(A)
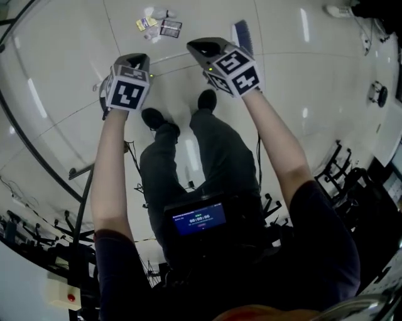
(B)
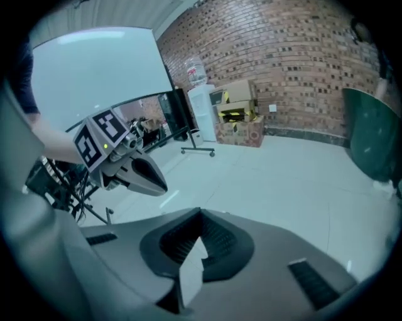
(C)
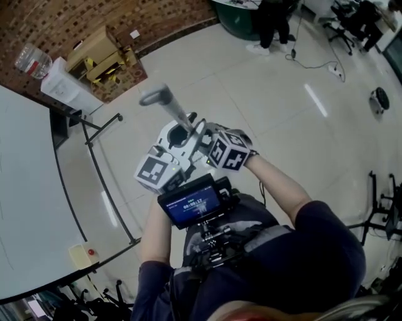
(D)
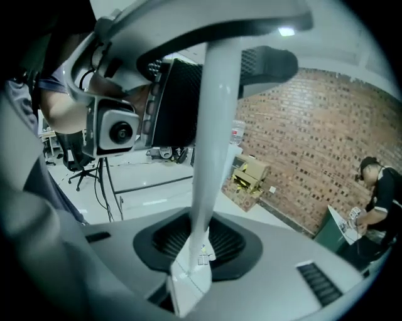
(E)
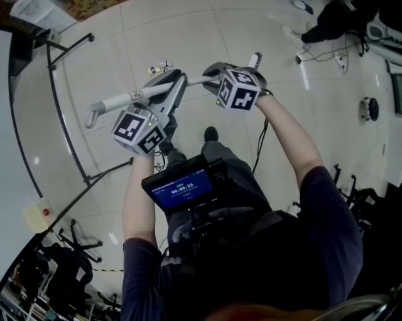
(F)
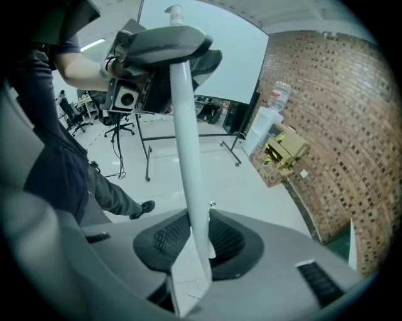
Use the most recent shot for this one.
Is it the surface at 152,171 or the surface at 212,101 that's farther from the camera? The surface at 212,101
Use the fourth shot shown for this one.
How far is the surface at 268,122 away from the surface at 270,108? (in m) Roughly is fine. 0.23 metres
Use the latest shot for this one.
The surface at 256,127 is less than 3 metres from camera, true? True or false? True
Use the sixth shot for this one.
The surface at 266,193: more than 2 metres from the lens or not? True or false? False
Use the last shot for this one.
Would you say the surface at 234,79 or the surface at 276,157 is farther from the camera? The surface at 276,157
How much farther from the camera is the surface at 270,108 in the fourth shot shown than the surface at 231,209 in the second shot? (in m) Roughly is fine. 0.66 metres
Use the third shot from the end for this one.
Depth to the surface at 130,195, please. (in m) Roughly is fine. 1.08 metres
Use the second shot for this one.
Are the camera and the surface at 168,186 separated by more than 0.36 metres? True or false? True
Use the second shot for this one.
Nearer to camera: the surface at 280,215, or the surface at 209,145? The surface at 280,215
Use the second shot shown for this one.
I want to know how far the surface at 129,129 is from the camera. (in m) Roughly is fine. 0.15 metres
